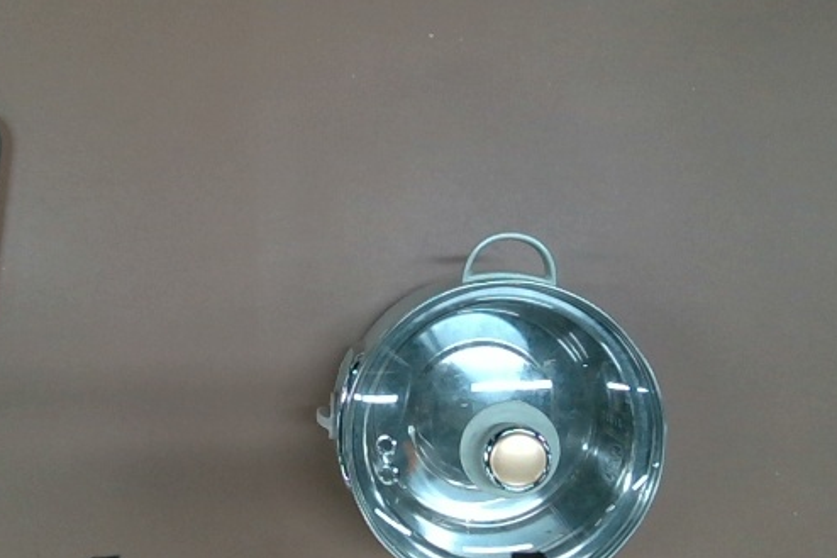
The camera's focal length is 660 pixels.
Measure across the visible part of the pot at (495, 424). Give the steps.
Actual span: about 24.4 cm
Opposite edges: (373, 532), (625, 335)
Span in the image = sqrt((625 - 373)^2 + (532 - 335)^2) = 320 px
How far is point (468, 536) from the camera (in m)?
0.550
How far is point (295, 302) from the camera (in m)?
0.619
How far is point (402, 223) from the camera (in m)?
0.613
